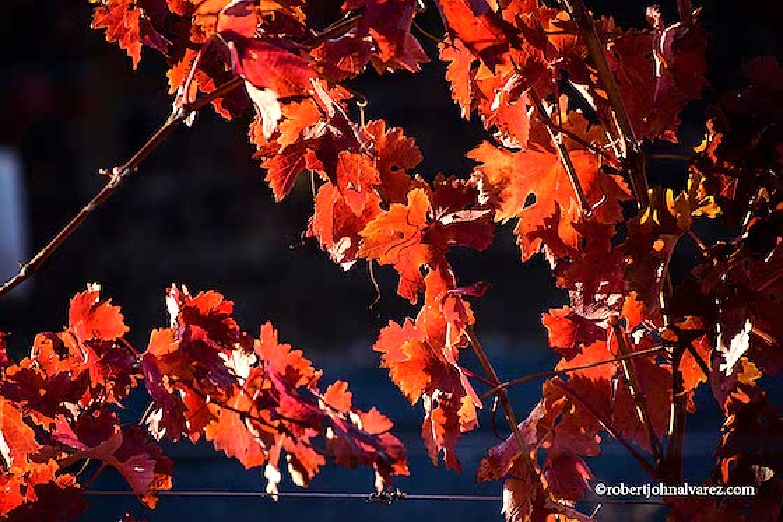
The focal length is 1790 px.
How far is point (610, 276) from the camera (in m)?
1.232
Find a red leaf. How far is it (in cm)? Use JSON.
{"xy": [547, 195], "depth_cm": 129.0}
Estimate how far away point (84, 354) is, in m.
1.281
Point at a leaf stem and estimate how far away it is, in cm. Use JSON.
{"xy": [566, 371], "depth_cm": 126.2}
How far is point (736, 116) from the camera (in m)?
1.168
